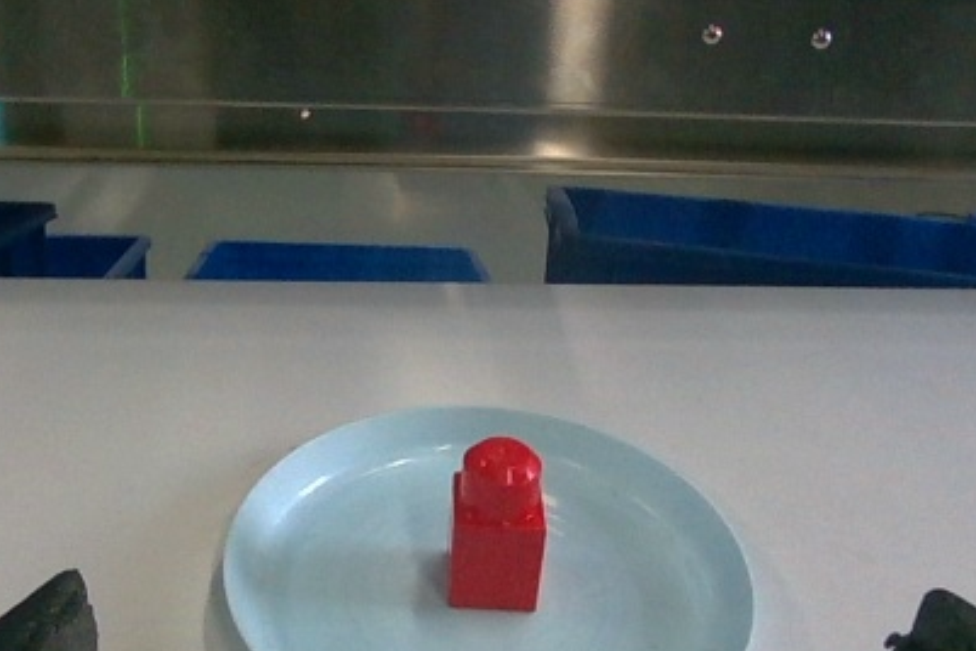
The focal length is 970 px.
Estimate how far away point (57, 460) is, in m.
0.42
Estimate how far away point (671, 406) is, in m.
0.47
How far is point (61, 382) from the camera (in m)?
0.47
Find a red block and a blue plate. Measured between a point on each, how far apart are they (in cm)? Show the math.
Red block: at (496, 528), depth ≈ 31.9 cm
Blue plate: at (348, 615), depth ≈ 33.6 cm
Difference across the image ≈ 6.0 cm
Depth difference = 33.6 - 31.9 = 1.7 cm
Straight-line distance = √(difference across the image² + depth difference²) = √(6.0² + 1.7²) = 6.2 cm
